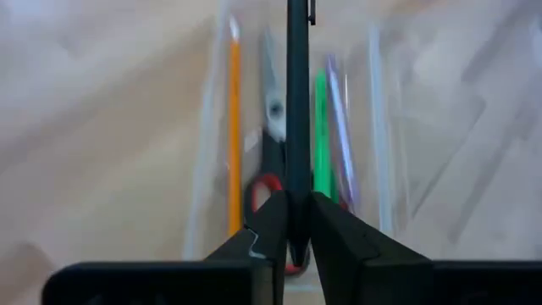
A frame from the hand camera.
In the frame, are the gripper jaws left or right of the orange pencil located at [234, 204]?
Right
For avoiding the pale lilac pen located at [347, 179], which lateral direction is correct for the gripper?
Left
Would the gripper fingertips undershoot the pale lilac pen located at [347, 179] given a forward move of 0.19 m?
No
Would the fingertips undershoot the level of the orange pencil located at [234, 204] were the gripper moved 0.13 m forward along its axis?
No
